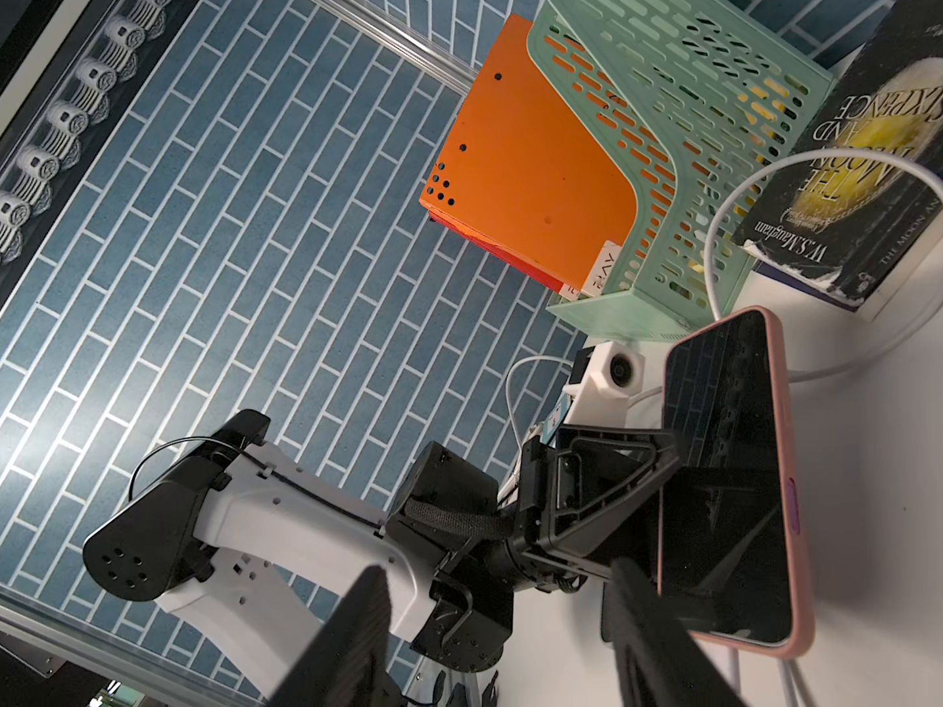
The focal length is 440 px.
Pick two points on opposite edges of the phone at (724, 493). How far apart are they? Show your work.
True span ≈ 14.5 cm
Edge pixels: (708, 327), (739, 646)
Apparent span = √((739 − 708)² + (646 − 327)²) = 321 px
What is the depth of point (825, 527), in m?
0.221
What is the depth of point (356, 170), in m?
0.766
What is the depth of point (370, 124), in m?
0.774
